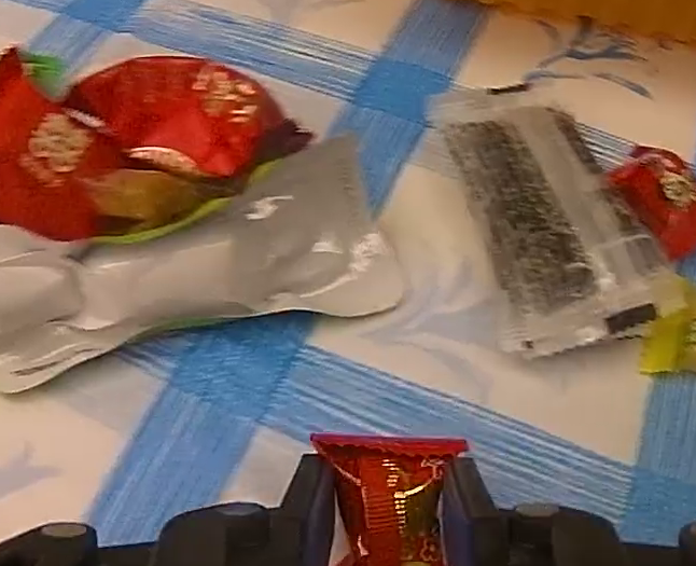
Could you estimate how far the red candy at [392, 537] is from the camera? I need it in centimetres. 14.5 cm
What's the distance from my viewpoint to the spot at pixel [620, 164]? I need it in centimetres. 25.0 cm
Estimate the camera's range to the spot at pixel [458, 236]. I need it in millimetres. 231 mm
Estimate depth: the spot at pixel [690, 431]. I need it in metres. 0.197 m
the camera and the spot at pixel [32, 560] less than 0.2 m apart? yes
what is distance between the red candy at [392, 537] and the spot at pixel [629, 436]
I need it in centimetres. 8.3 cm
